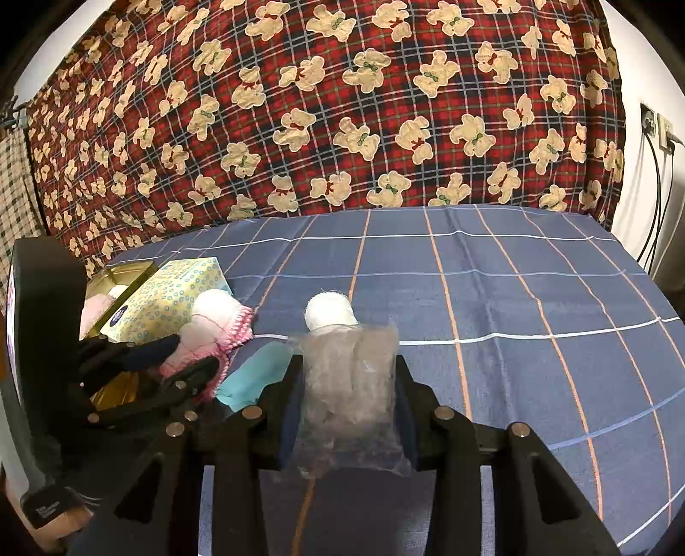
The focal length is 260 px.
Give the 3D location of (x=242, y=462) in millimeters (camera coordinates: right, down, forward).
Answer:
(-27, 44, 55)

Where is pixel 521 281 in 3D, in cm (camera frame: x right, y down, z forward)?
(17.8, -1.3, 22.4)

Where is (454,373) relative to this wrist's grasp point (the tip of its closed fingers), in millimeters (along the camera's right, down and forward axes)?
(73, 17, 33)

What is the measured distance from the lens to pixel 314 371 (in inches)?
4.43

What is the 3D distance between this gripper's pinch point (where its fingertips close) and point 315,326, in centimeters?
6.1

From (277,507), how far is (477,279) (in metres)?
0.25

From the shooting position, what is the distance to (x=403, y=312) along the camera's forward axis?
8.62 inches

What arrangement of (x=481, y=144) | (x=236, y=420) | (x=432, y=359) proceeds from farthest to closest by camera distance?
(x=481, y=144)
(x=432, y=359)
(x=236, y=420)

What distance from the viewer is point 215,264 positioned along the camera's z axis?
0.24 meters

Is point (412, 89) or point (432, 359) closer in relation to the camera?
point (432, 359)

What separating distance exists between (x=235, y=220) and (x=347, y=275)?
0.32 meters

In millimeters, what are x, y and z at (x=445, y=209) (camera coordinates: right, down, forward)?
(160, -136, 383)

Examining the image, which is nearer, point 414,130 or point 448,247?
point 448,247

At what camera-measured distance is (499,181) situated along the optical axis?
354 mm

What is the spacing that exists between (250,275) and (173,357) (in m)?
0.17

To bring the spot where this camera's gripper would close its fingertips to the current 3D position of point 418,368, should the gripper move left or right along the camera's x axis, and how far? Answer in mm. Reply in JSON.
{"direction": "right", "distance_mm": 49}

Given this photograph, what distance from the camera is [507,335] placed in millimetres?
177

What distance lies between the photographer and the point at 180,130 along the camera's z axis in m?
0.33

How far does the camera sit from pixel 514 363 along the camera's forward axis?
6.14 inches

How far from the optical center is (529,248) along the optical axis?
26.9 centimetres

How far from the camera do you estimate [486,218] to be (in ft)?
1.13

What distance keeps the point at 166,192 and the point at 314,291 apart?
0.43 meters

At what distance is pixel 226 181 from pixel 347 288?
1.089 feet

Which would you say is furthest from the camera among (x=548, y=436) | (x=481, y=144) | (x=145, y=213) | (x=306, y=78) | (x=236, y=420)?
(x=145, y=213)

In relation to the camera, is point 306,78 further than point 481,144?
No

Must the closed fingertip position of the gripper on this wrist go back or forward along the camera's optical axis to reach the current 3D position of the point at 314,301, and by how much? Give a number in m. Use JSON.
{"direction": "forward", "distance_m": 0.074}

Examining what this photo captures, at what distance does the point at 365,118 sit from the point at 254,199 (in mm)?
241
